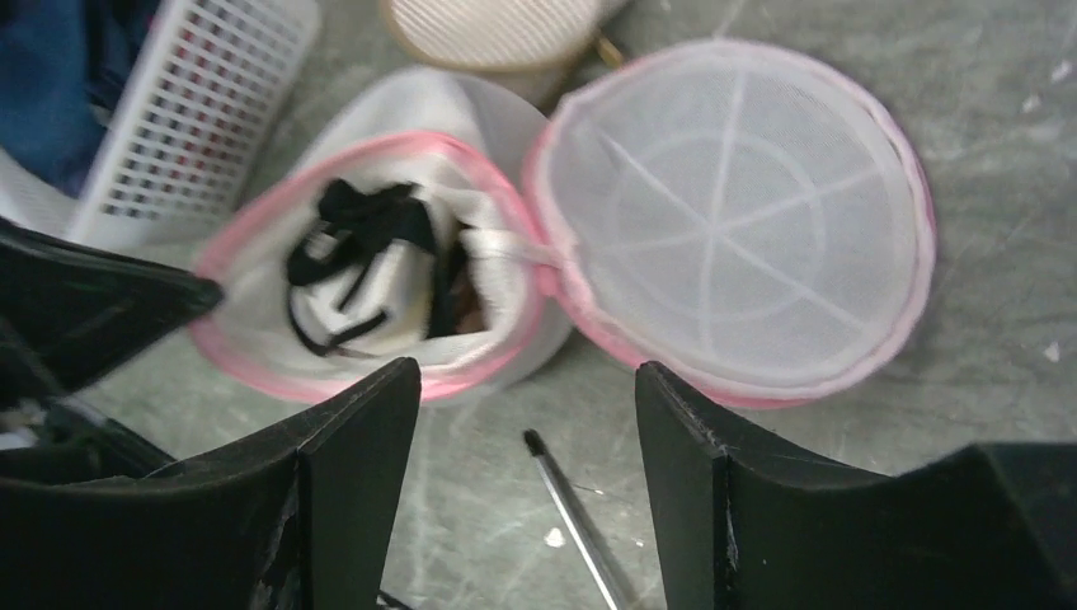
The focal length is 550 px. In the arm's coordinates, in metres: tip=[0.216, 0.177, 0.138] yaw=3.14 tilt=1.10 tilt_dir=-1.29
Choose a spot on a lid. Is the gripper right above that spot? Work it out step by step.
Lid: at (730, 200)
Spot straight below the gripper: (666, 379)
Error right in the image ≈ 0.036 m
Error up in the image ≈ 0.076 m
Image right, in the arm's axes = (cos(yaw), sin(yaw)) = (cos(3.14), sin(3.14)) = (-1.000, 0.002)
Image up, in the arm's axes = (-sin(yaw), cos(yaw)) = (-0.002, -1.000)
Move = error right × image right + error up × image up = 0.036 × (-1.000, 0.002) + 0.076 × (-0.002, -1.000) = (-0.036, -0.076) m
Goal = tip + move = (0.216, 0.177) + (-0.036, -0.076) = (0.180, 0.101) m
Distance to move = √((-0.036)² + (-0.076)²) = 0.084 m
Lined up (within 0.02 m)? 0.084 ≥ 0.02, so no
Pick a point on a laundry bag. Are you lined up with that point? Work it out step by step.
Laundry bag: at (697, 223)
Spot straight below the gripper: (666, 379)
Error right in the image ≈ 0.023 m
Error up in the image ≈ 0.066 m
Image right, in the arm's axes = (cos(yaw), sin(yaw)) = (cos(3.14), sin(3.14)) = (-1.000, 0.002)
Image up, in the arm's axes = (-sin(yaw), cos(yaw)) = (-0.002, -1.000)
Move = error right × image right + error up × image up = 0.023 × (-1.000, 0.002) + 0.066 × (-0.002, -1.000) = (-0.023, -0.066) m
Goal = tip + move = (0.216, 0.177) + (-0.023, -0.066) = (0.193, 0.111) m
Distance to move = √((-0.023)² + (-0.066)²) = 0.070 m
Lined up (within 0.02 m)? 0.070 ≥ 0.02, so no
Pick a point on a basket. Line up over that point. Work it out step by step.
Basket: at (226, 47)
Spot straight below the gripper: (666, 379)
Error right in the image ≈ -0.243 m
Error up in the image ≈ 0.202 m
Image right, in the arm's axes = (cos(yaw), sin(yaw)) = (cos(3.14), sin(3.14)) = (-1.000, 0.002)
Image up, in the arm's axes = (-sin(yaw), cos(yaw)) = (-0.002, -1.000)
Move = error right × image right + error up × image up = -0.243 × (-1.000, 0.002) + 0.202 × (-0.002, -1.000) = (0.243, -0.202) m
Goal = tip + move = (0.216, 0.177) + (0.243, -0.202) = (0.459, -0.025) m
Distance to move = √(0.243² + (-0.202)²) = 0.316 m
Lined up before the move (within 0.02 m)? 0.316 ≥ 0.02, so no
